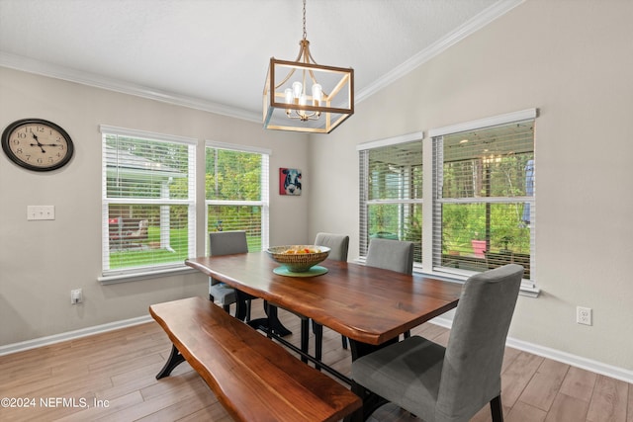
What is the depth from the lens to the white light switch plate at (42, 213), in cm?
268.2
